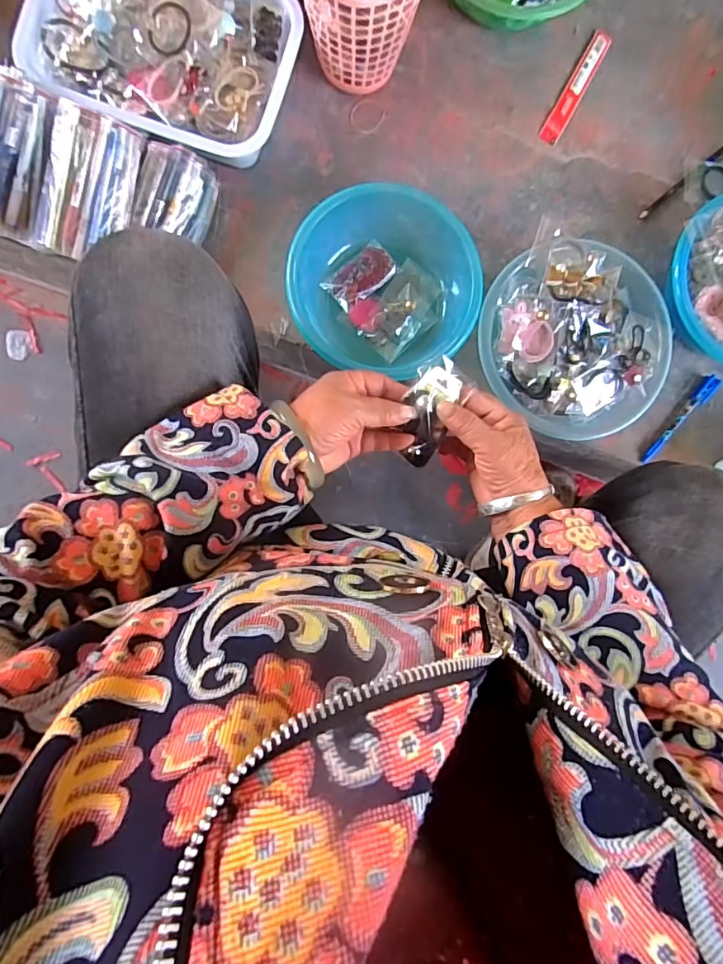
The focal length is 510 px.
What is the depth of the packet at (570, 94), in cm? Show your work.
Opposite edges: (606, 32), (544, 143)
Real size ≈ 17.3 cm
Size in the image = √((606 − 544)² + (143 − 32)²) = 127 px
Depth = focal length × real size / size in the image = 510 × 17.3 / 127 = 69.5 cm
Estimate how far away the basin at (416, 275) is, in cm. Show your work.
Opposite edges: (284, 281), (484, 281)
Real size ≈ 24.6 cm
Size in the image = 484 − 284 = 200 px
Depth = focal length × real size / size in the image = 510 × 24.6 / 200 = 62.7 cm
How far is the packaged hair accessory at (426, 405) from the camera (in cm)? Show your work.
Opposite edges: (449, 358), (406, 460)
Real size ≈ 9.3 cm
Size in the image = √((449 − 406)² + (460 − 358)²) = 111 px
Depth = focal length × real size / size in the image = 510 × 9.3 / 111 = 42.7 cm
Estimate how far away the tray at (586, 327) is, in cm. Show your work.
Opposite edges: (574, 238), (574, 442)
Real size ≈ 26.0 cm
Size in the image = 442 − 238 = 204 px
Depth = focal length × real size / size in the image = 510 × 26.0 / 204 = 65.0 cm
